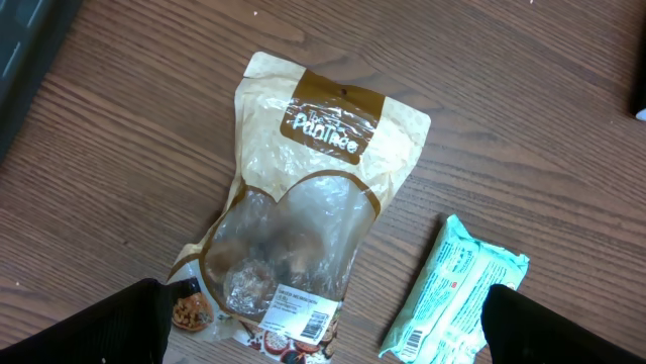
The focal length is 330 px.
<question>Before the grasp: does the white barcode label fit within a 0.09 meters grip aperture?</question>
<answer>yep</answer>
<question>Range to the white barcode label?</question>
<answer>0.24 meters</answer>
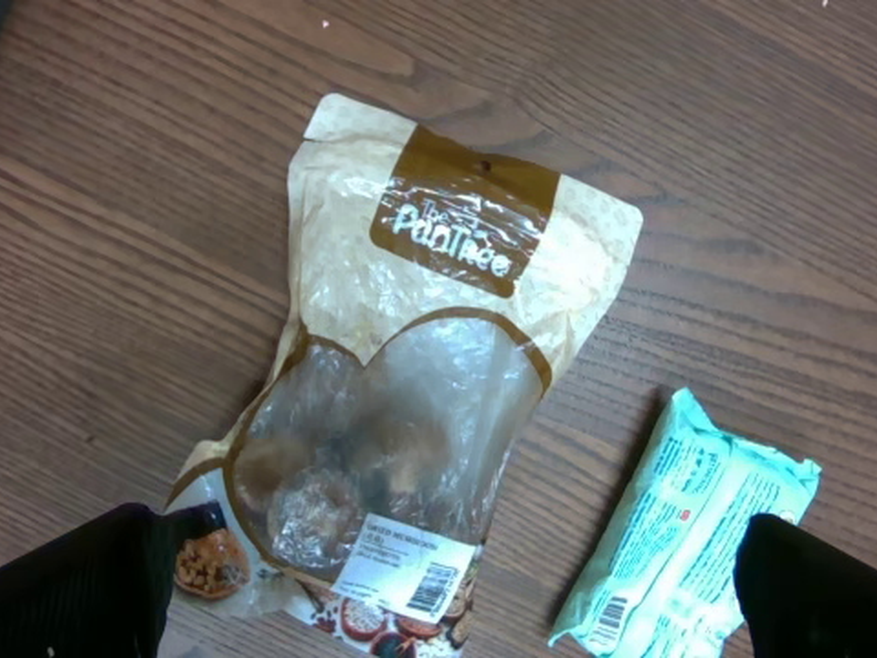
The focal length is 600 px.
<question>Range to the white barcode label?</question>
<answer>0.24 meters</answer>
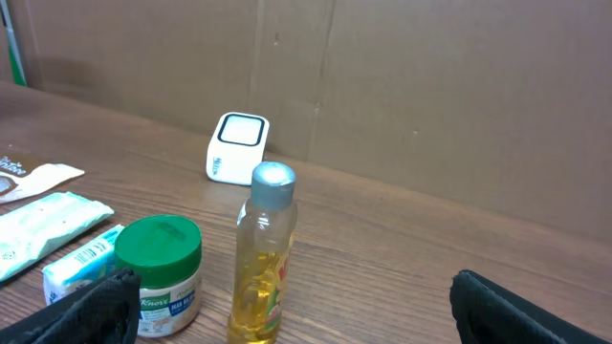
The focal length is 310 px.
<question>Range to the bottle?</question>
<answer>0.23 meters</answer>
